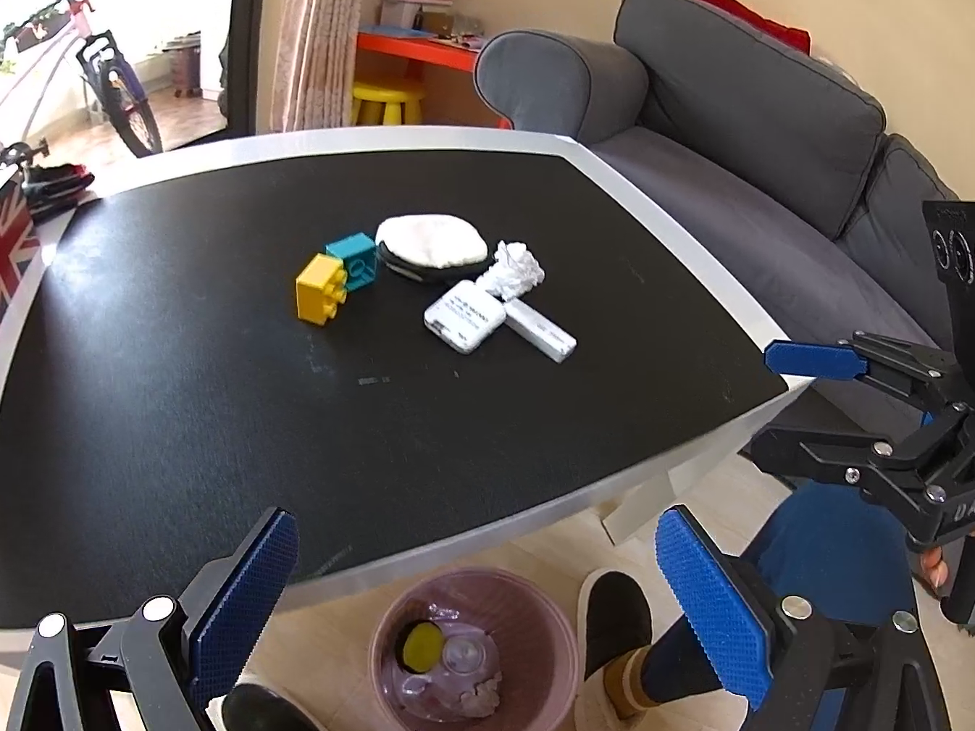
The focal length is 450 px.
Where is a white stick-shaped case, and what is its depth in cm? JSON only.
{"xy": [542, 330], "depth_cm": 30.1}
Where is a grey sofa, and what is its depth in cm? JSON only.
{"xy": [748, 140], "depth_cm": 85.9}
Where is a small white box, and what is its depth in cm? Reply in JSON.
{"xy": [466, 318], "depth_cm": 28.9}
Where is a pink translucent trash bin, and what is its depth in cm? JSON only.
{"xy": [473, 662], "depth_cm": 53.0}
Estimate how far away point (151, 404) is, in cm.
20.8
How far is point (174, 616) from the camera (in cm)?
6.2
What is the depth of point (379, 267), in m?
0.322
